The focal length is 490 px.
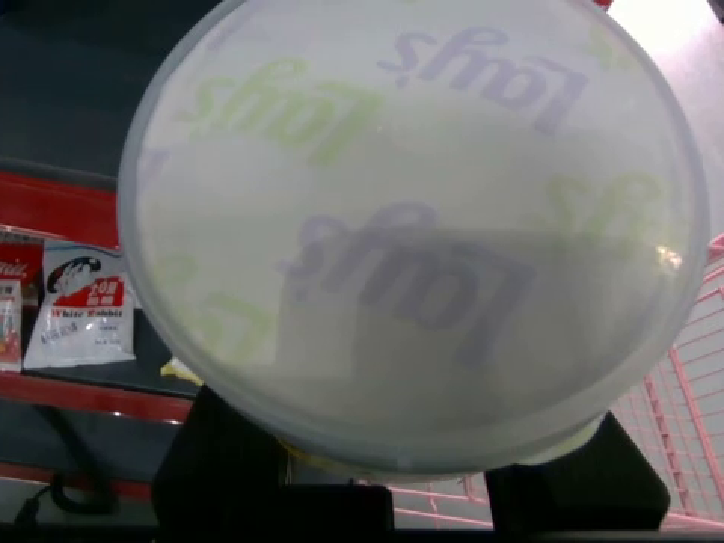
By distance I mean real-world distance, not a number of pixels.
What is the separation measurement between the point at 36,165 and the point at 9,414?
91.6 cm

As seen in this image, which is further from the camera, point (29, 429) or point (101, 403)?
point (29, 429)

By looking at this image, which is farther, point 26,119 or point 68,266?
point 68,266

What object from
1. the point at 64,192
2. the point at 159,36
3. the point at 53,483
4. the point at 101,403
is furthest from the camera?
the point at 53,483

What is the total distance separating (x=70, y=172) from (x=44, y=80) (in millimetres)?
98

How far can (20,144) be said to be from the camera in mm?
307

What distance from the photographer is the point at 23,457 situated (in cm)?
94.2

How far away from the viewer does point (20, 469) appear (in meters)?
0.948

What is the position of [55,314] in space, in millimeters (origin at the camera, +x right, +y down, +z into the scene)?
(-414, 58, 643)

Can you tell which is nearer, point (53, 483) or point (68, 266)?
point (68, 266)

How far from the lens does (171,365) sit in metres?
0.656

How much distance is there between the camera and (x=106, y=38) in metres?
0.386

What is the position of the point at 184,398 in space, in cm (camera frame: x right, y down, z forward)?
(-24.0, 17.3, 65.4)

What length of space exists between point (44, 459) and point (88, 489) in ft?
0.345

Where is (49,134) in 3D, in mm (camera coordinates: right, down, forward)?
(-208, -91, 316)

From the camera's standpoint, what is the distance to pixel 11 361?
627 millimetres

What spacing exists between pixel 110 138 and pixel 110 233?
0.068 metres

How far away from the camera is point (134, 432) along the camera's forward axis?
3.252 feet

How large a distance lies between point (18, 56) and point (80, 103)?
0.072m

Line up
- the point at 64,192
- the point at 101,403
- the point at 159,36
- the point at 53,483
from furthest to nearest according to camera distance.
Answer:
the point at 53,483, the point at 101,403, the point at 159,36, the point at 64,192

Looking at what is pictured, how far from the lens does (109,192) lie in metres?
0.302

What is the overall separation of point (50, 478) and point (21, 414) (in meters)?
0.145

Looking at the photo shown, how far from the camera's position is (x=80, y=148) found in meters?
0.315
